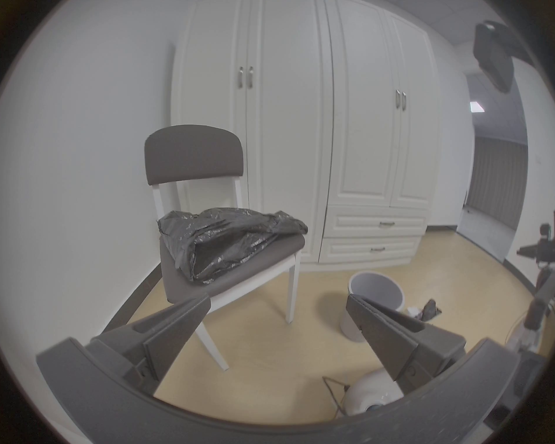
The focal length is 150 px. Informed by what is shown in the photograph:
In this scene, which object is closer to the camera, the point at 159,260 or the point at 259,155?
the point at 259,155

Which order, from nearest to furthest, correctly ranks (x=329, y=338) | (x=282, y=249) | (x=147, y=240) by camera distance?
(x=282, y=249) < (x=329, y=338) < (x=147, y=240)

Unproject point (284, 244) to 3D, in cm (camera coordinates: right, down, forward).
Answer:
(1.8, 6.1, 40.3)

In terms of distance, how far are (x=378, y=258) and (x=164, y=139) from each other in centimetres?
128.9

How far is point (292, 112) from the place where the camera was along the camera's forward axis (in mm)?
586

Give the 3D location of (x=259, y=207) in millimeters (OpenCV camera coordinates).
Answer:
(-90, -72, 764)

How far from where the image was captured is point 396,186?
714mm

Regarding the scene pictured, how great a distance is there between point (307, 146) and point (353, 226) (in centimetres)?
49.8

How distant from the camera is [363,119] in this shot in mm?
587

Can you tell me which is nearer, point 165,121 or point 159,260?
point 165,121

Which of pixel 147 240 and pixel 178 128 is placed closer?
pixel 178 128

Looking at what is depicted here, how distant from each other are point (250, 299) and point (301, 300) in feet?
0.862

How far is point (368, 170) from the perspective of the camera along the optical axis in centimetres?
68.7

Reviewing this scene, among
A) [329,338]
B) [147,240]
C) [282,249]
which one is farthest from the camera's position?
[147,240]

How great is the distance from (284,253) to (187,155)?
46.7 cm

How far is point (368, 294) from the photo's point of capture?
599 millimetres

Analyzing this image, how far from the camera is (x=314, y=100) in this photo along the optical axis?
56.2 cm

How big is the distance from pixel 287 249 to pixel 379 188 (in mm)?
673

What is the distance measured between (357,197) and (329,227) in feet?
0.713

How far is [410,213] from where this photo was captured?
0.762 metres

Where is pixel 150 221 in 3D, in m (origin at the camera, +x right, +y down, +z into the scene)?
(-0.768, -0.002, 0.749)

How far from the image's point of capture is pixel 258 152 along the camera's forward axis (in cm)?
65.7

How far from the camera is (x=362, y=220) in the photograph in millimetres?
783
